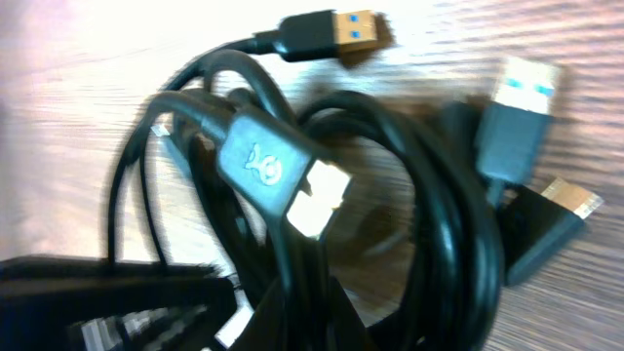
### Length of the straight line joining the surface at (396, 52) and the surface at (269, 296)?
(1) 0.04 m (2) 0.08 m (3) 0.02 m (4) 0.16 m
2

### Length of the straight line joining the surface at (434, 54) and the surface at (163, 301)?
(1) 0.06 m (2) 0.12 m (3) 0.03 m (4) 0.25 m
2

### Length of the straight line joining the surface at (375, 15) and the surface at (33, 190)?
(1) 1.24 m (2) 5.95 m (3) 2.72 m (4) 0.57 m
4

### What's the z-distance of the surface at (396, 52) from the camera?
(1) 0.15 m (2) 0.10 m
2

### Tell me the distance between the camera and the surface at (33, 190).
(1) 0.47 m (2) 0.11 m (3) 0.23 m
1

